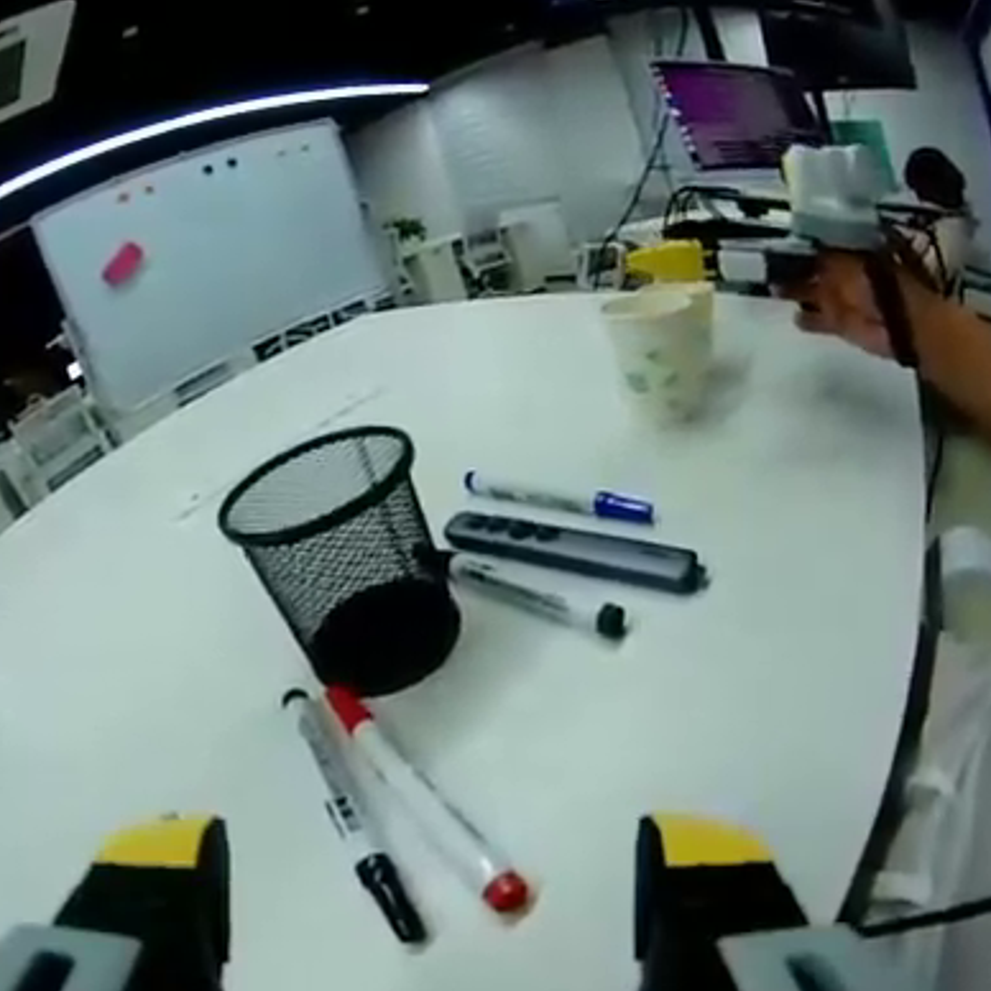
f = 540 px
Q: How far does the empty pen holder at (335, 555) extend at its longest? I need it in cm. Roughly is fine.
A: 13 cm
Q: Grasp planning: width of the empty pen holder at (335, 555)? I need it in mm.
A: 73 mm
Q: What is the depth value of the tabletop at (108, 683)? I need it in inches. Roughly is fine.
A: 13 in
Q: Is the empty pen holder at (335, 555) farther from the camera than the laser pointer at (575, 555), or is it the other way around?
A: The laser pointer
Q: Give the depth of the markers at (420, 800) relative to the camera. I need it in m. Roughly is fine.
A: 0.18 m
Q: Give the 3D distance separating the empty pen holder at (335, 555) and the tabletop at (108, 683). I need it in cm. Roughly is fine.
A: 24 cm
